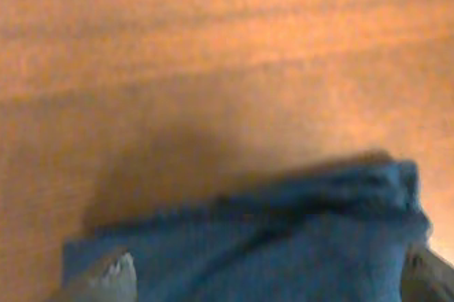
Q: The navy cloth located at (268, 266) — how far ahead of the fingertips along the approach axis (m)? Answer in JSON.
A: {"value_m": 0.134}
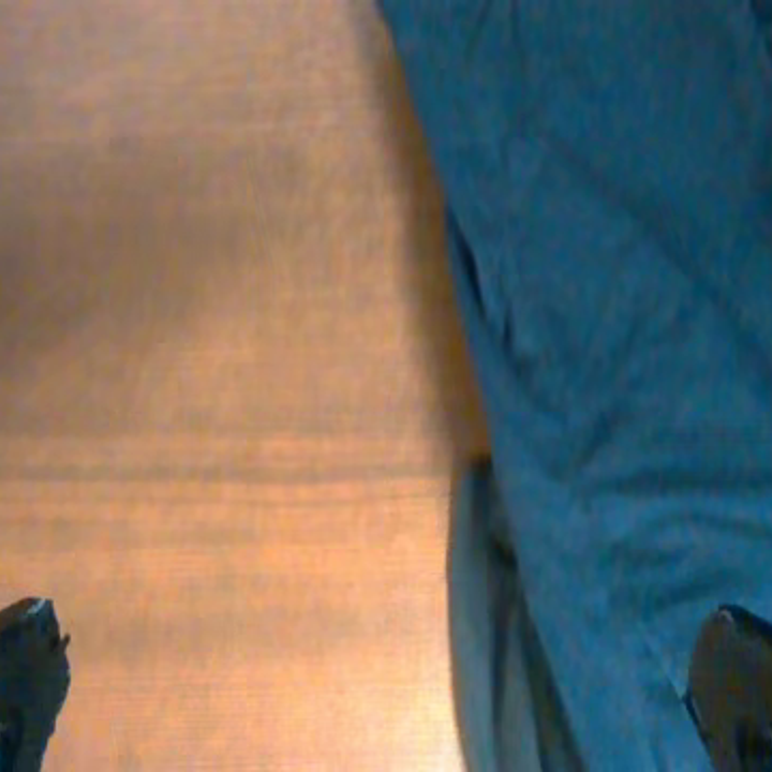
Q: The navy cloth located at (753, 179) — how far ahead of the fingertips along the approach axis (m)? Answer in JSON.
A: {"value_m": 0.231}
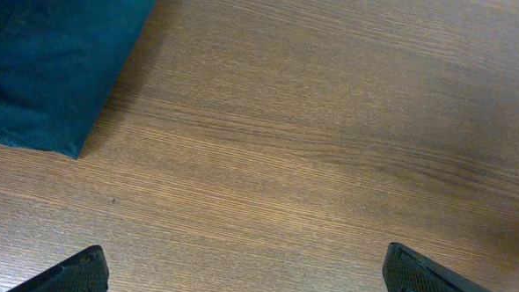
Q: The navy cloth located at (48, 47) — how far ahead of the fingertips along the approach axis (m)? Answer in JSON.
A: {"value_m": 0.216}
